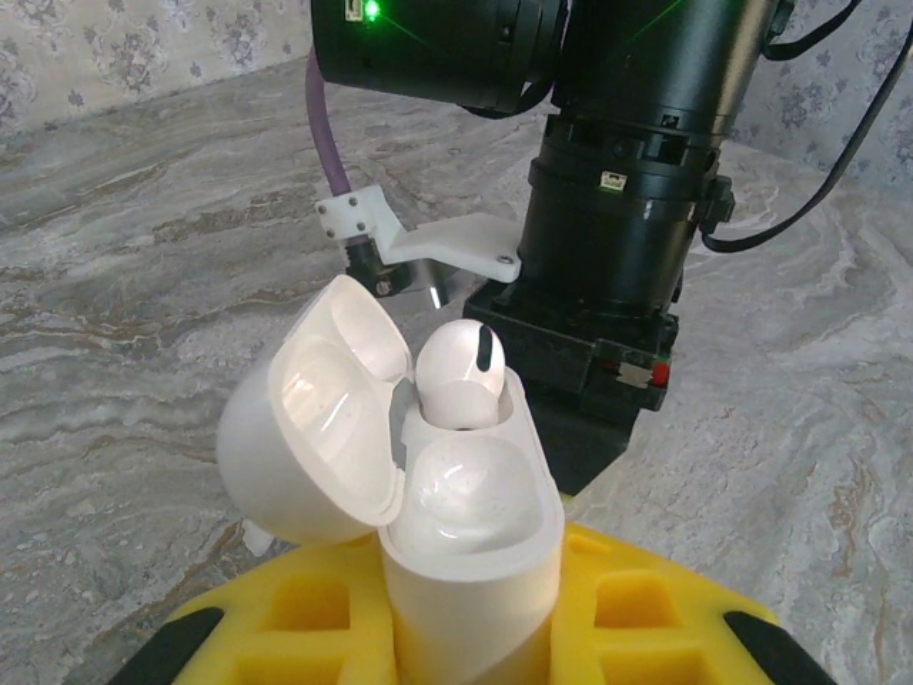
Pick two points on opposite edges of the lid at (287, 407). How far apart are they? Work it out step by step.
Real size ≈ 2.0 cm
Opposite edges: (227, 403), (389, 414)
Size in the image = sqrt((389 - 227)^2 + (414 - 403)^2) = 162 px
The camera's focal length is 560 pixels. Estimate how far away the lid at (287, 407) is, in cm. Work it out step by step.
Depth = focal length * real size / size in the image = 560 * 2.0 / 162 = 6.9 cm
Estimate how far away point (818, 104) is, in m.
0.58
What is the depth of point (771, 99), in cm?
60.2
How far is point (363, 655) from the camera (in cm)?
5.4
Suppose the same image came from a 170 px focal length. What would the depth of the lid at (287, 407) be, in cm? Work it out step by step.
Depth = focal length * real size / size in the image = 170 * 2.0 / 162 = 2.1 cm
